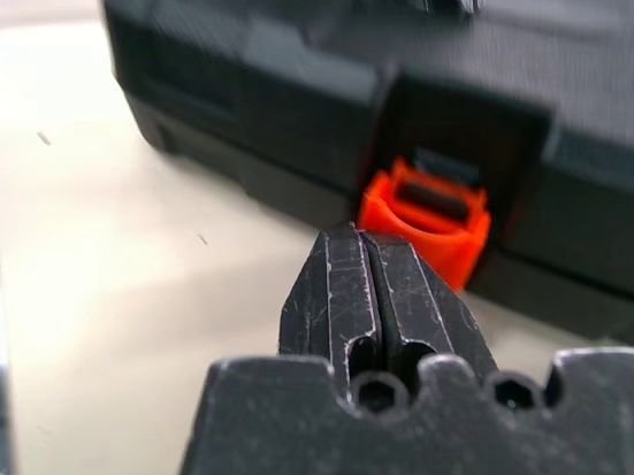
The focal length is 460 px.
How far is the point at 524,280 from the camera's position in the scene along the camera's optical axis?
4.63 inches

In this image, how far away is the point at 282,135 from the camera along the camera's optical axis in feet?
0.403

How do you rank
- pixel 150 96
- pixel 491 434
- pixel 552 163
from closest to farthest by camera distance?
pixel 491 434 < pixel 552 163 < pixel 150 96

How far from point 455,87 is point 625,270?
2.28 inches

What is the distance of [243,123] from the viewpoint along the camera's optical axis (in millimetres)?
128

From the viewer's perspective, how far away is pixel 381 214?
109mm

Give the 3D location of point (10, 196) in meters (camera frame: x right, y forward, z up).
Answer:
(-0.105, 0.156, 0.014)

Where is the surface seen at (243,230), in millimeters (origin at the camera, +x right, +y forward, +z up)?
(-24, 152, 2)

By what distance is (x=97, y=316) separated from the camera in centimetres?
12.9

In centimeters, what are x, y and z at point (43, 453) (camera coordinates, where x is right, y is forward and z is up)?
(-6.3, 10.6, -5.0)

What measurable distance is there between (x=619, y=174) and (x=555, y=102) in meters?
0.021

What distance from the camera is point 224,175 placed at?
161 mm

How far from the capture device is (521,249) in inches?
4.36

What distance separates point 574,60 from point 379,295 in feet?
0.290

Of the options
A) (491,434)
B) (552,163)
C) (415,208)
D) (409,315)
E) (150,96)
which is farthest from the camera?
(150,96)

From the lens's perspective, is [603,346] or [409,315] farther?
[603,346]

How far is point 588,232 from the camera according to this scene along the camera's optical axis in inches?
3.95

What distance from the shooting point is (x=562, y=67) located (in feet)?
0.359

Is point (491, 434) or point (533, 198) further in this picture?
point (533, 198)

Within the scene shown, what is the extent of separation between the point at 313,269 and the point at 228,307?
6.5 centimetres

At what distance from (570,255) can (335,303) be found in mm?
70

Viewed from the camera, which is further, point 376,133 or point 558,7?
point 558,7

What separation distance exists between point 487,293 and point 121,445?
0.336ft
